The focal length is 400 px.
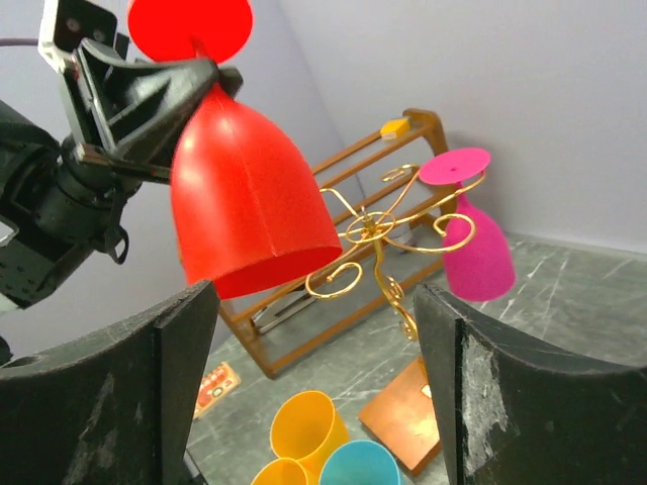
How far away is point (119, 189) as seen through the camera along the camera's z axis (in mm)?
293

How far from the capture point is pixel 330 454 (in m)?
0.43

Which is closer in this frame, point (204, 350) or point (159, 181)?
point (204, 350)

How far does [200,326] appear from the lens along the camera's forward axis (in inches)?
5.03

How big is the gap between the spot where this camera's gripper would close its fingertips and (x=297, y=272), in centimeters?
8.5

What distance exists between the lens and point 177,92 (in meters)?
0.23

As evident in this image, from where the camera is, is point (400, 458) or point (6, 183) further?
point (400, 458)

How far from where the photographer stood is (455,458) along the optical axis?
0.331 ft

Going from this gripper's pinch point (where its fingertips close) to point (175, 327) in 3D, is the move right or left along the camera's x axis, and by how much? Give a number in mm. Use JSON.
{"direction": "left", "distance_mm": 39}

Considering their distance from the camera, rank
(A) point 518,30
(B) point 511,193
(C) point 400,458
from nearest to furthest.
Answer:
1. (C) point 400,458
2. (A) point 518,30
3. (B) point 511,193

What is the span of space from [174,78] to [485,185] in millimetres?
726

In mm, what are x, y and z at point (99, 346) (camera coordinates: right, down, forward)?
(-49, 23, 83)

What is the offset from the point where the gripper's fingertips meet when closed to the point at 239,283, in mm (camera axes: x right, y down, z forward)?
(-47, 7, 69)

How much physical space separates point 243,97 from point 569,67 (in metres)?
0.63

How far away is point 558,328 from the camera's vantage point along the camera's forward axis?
1.990ft

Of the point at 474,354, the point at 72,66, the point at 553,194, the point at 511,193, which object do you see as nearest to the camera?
the point at 474,354

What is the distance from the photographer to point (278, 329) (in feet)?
2.85

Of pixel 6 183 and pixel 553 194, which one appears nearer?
pixel 6 183

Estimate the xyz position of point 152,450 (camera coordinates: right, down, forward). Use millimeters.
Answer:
(-42, 50, 93)

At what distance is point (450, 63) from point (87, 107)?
62.1 cm

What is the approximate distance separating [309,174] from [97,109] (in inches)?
5.97

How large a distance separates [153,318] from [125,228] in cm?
76.9

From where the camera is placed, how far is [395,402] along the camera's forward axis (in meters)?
0.59

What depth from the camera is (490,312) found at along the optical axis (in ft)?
2.24

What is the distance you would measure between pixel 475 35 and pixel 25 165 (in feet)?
2.09

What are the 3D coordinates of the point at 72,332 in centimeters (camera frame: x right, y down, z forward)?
(-49.8, 17.9, 75.6)

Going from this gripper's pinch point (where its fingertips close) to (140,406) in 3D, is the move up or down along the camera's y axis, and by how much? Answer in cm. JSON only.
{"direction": "down", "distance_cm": 2.0}
